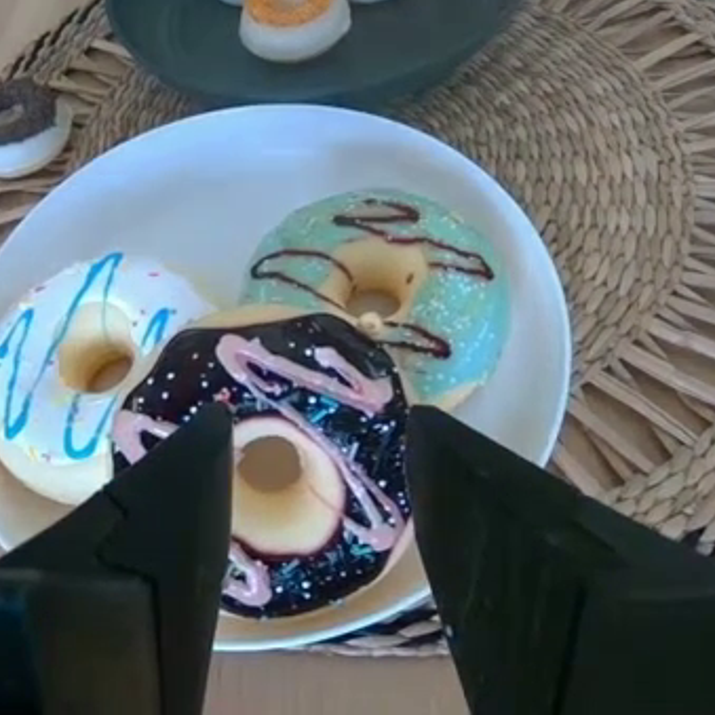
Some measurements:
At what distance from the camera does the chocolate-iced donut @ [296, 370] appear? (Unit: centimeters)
15.5

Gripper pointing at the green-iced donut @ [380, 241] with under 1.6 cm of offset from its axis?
No.

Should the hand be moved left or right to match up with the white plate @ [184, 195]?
left

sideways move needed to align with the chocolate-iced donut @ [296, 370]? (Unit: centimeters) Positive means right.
-0.2

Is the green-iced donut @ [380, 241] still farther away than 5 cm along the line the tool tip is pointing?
Yes.

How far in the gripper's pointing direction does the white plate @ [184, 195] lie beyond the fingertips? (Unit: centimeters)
17.5

